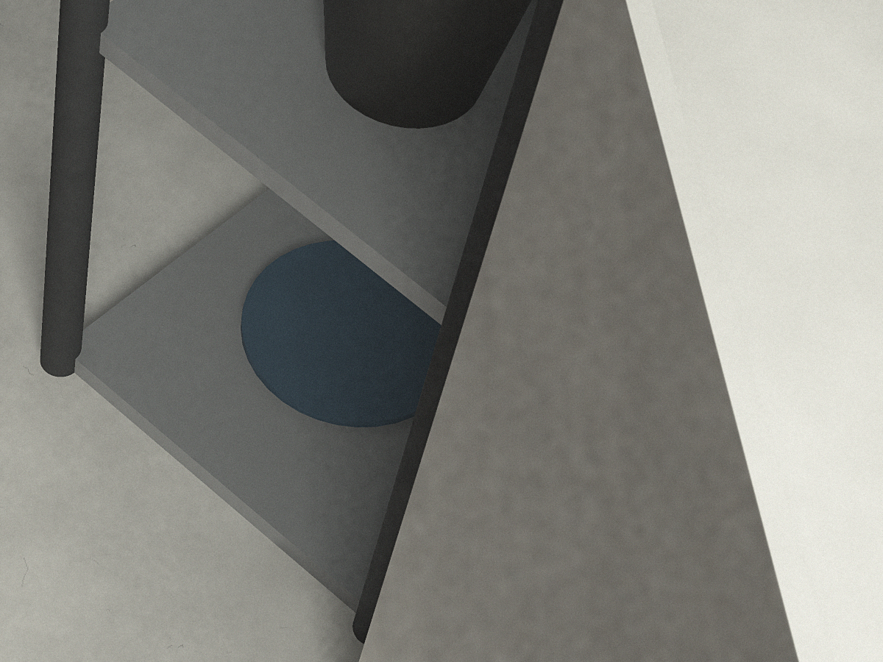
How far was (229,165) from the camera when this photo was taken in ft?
3.580

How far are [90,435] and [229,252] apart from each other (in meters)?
0.115

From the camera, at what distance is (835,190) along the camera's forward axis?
0.488 metres

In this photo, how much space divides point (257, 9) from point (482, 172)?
10.9cm

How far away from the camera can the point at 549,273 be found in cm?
57.6

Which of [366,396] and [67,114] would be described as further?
[366,396]

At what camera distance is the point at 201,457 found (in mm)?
979

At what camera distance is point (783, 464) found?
0.443m

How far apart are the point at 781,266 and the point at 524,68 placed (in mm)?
215

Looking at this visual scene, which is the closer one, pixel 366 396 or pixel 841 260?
pixel 841 260

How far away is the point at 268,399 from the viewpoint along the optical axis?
100.3 centimetres

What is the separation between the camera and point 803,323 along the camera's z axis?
1.524 ft

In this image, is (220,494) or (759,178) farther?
(220,494)

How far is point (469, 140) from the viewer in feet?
2.729

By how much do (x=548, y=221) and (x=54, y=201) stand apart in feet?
1.247

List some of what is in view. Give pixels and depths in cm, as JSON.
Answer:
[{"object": "coaster", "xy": [337, 338], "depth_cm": 102.4}]

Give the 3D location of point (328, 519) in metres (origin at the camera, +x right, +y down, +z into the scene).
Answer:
(-0.049, 0.081, 0.972)

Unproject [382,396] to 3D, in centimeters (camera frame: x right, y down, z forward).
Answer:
(-2.6, 2.9, 100.9)
